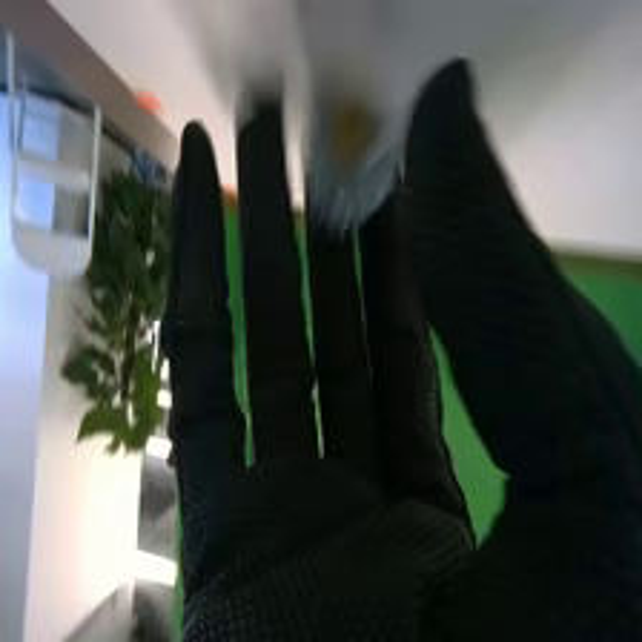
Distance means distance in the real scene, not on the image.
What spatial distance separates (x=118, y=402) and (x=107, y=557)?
3.421ft

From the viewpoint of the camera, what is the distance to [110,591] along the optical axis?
10.882ft

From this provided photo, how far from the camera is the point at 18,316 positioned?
2464 millimetres

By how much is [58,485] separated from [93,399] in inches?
17.50

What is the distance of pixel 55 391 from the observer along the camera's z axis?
2569 mm

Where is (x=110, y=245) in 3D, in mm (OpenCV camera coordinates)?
(-1792, -348, 2695)

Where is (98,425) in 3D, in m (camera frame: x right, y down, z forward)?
(-1.955, 0.522, 2.788)

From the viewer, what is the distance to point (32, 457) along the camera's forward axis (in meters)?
2.457

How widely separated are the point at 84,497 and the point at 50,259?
1.306 metres

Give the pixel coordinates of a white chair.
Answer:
(55, 187)

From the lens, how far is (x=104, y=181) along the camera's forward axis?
264.6 cm

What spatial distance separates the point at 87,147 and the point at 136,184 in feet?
1.854

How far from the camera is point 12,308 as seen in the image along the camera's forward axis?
2.461 metres

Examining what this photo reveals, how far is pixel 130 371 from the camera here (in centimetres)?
294.4

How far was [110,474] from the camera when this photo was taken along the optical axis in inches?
126.03
